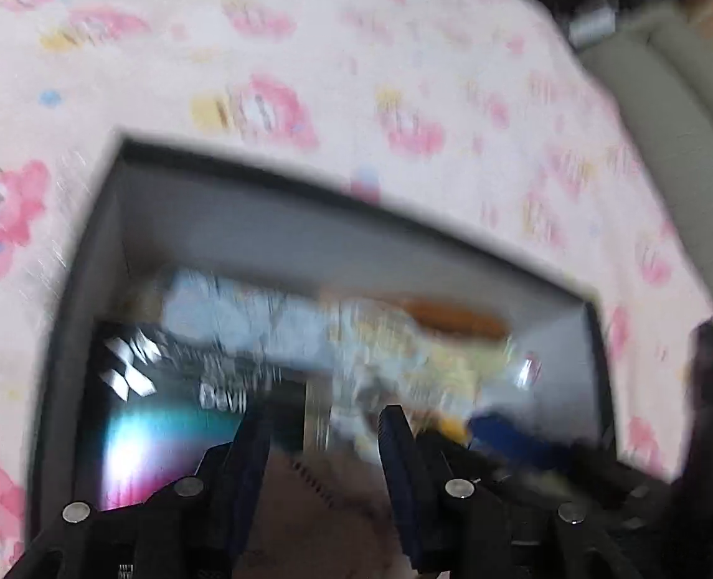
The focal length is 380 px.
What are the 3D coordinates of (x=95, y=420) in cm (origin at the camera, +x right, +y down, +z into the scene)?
(-10.8, 5.3, 12.5)

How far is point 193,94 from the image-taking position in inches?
9.84

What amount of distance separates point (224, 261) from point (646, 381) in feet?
1.588

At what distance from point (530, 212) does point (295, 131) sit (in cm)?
28.0

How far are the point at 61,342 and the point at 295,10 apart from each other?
45.3 cm

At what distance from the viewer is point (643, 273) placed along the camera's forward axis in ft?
1.417

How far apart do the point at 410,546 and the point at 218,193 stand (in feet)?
0.458

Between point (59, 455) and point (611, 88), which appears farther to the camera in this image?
point (611, 88)

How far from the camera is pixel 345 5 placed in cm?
43.5

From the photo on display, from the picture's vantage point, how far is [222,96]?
0.263 metres

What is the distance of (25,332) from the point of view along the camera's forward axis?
145 mm

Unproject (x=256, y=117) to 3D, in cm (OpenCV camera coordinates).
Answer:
(-7.5, -13.6, 27.1)

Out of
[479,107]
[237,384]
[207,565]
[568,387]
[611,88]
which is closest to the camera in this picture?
[207,565]

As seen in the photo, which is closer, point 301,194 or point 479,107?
point 301,194

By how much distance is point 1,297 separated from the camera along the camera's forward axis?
14.2 cm

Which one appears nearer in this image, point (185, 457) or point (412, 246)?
point (185, 457)

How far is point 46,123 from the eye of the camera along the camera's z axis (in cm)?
18.4

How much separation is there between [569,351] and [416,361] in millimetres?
129

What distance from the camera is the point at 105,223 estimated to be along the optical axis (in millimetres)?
116

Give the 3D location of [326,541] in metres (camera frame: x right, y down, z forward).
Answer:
(-0.011, 0.106, 0.137)

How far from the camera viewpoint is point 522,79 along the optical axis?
1.910 ft

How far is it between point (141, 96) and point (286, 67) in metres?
0.142

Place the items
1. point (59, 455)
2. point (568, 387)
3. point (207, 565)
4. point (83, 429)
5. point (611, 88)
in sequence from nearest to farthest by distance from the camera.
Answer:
point (207, 565) → point (59, 455) → point (83, 429) → point (568, 387) → point (611, 88)
